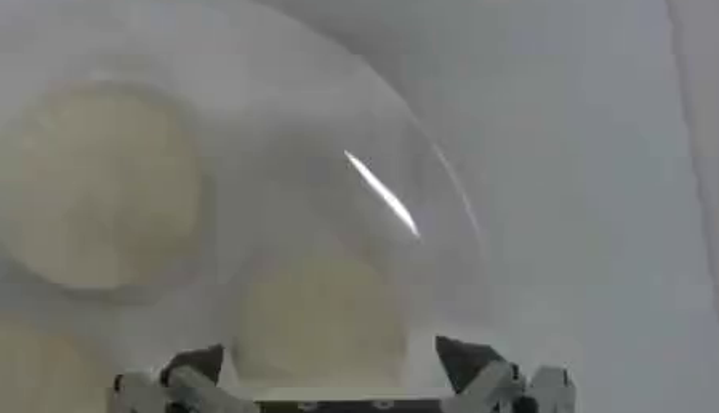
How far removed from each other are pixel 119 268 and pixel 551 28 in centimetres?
26.3

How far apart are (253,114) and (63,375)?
13.3cm

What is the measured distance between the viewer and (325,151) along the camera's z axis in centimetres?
23.8

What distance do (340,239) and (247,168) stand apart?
0.175 ft

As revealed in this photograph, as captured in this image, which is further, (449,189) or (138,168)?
(449,189)

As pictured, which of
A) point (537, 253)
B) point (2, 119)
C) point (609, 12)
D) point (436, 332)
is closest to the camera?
point (2, 119)

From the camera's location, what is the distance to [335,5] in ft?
0.85

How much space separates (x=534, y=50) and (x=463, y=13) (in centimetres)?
4.7

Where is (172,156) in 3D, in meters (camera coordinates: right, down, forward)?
(-0.080, -0.021, 0.216)

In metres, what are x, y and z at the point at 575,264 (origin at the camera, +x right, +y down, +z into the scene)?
(0.119, 0.033, 0.301)

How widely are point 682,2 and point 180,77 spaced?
0.32 metres

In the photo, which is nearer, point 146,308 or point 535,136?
point 146,308

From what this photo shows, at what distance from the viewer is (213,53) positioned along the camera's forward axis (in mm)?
217

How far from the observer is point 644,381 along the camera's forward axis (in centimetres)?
31.2

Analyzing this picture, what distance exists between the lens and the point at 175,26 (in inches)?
8.25

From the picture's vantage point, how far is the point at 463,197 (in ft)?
0.91

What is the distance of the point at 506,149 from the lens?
290 millimetres

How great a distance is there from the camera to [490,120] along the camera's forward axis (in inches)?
11.34

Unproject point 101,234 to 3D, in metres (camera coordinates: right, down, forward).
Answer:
(-0.106, 0.011, 0.205)

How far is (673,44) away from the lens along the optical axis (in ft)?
1.13

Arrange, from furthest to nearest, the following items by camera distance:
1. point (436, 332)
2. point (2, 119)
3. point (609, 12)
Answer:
point (609, 12) → point (436, 332) → point (2, 119)

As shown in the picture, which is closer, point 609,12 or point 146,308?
point 146,308

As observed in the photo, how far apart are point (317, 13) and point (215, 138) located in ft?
0.27
